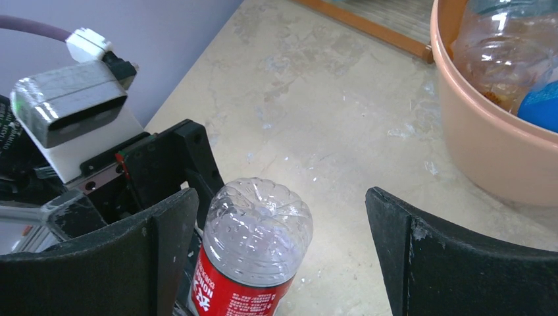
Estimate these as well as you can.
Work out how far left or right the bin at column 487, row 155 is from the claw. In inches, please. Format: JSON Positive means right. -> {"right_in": 7.3}
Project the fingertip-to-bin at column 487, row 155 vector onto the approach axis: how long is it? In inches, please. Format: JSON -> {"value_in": 3.2}
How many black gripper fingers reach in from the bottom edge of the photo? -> Two
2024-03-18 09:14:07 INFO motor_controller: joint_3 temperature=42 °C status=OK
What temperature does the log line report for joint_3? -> 42 °C
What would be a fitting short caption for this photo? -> Robot gripper beside a red-labelled bottle
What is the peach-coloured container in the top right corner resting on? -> It is resting on the beige, speckled surface.
